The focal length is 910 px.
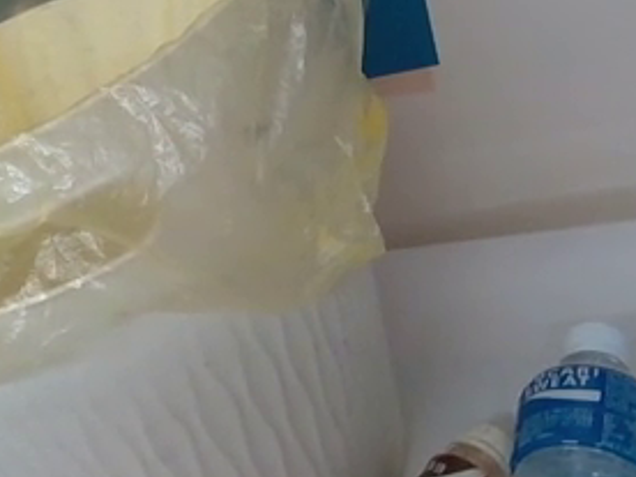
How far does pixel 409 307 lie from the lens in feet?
1.896

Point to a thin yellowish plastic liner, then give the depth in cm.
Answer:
(120, 187), 25.9 cm

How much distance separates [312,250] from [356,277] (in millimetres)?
101

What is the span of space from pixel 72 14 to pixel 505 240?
1.000 feet

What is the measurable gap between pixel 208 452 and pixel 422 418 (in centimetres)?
18.9

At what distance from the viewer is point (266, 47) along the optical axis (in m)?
0.276

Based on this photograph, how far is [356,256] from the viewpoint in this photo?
305mm

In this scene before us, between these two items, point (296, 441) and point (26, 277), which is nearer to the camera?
point (26, 277)

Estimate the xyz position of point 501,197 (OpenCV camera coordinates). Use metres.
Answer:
(0.113, -0.027, 0.601)

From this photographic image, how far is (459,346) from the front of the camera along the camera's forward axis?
54.5cm

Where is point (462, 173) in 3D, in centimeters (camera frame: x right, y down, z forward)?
(8.8, -4.1, 59.1)

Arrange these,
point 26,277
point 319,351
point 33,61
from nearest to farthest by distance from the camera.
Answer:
point 26,277 → point 319,351 → point 33,61

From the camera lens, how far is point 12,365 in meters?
0.284

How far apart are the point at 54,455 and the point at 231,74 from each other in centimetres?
16.1

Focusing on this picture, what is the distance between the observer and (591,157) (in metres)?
0.577

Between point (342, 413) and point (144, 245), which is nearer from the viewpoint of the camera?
point (144, 245)

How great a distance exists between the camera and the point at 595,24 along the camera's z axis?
0.520 metres

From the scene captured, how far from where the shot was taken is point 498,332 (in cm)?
54.5
